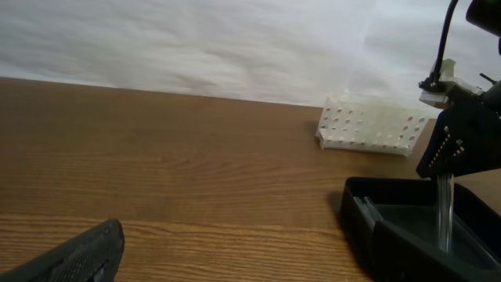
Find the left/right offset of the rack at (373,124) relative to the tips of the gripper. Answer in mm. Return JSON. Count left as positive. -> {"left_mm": -224}
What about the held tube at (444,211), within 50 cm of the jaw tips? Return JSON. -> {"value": true}
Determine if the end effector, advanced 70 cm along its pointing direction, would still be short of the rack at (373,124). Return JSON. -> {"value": false}
